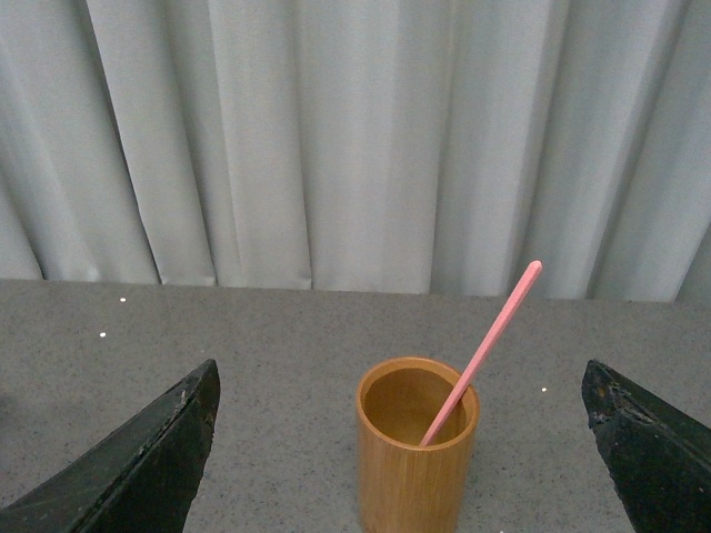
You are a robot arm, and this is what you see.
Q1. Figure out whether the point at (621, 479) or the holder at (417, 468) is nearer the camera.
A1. The point at (621, 479)

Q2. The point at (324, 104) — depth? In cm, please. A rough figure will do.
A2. Approximately 53 cm

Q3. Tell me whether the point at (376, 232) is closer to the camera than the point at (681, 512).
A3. No

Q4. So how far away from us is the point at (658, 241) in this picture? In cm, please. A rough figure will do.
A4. Approximately 60 cm

